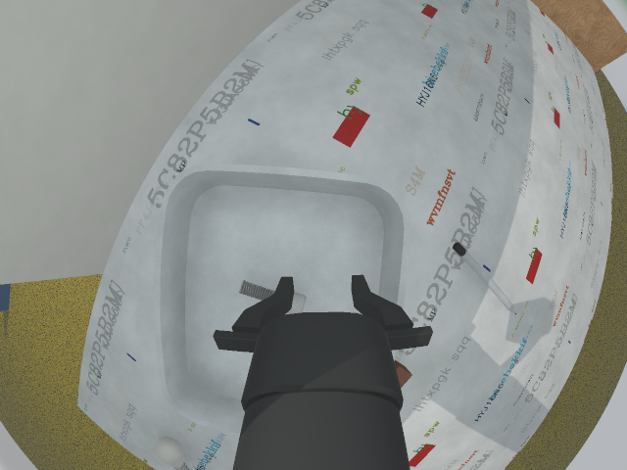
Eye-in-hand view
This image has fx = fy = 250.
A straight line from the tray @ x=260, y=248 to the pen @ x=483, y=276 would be 22.0 centimetres long.
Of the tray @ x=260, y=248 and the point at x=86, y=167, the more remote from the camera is the point at x=86, y=167.
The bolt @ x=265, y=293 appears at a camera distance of 18.8 centimetres.
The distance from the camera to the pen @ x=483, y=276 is 20.6 centimetres.
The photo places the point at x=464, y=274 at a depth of 21.4 centimetres.
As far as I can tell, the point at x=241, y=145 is 21.0 centimetres from the camera.
